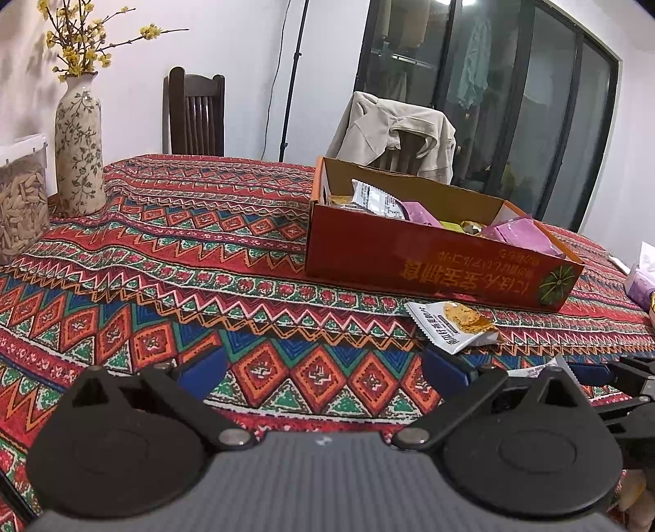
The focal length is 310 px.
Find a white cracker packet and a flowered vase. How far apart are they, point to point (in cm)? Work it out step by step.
White cracker packet: at (367, 196), depth: about 29.3 cm
Flowered vase: at (78, 143), depth: about 26.1 cm
Difference across the image: about 35.7 cm
Depth difference = 29.3 - 26.1 = 3.2 cm
Straight-line distance = sqrt(difference across the image^2 + depth difference^2) = sqrt(35.7^2 + 3.2^2) = 35.8 cm
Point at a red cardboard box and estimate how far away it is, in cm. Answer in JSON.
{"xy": [355, 248], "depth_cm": 26.0}
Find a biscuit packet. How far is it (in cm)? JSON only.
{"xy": [451, 325], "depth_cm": 22.9}
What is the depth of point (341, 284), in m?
0.277
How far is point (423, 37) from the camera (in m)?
1.578
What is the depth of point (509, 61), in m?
1.610
